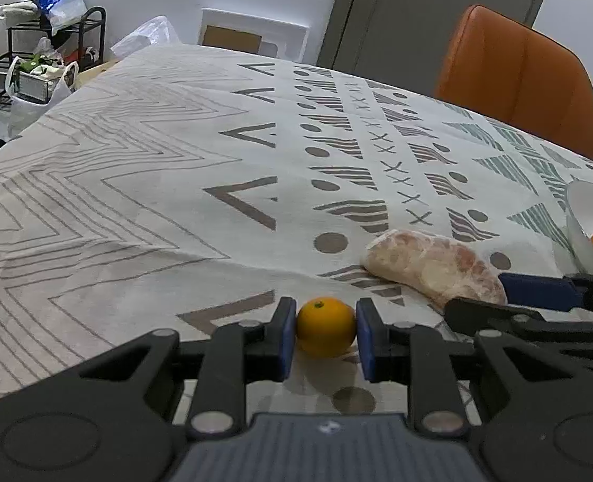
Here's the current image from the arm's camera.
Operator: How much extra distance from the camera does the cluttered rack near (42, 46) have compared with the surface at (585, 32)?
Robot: 28.6 centimeters
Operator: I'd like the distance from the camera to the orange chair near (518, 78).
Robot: 68.3 centimeters
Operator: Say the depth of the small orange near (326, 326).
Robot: 13.5 centimeters
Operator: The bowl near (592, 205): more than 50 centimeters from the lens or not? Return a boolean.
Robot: false
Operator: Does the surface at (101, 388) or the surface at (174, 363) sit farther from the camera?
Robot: the surface at (174, 363)
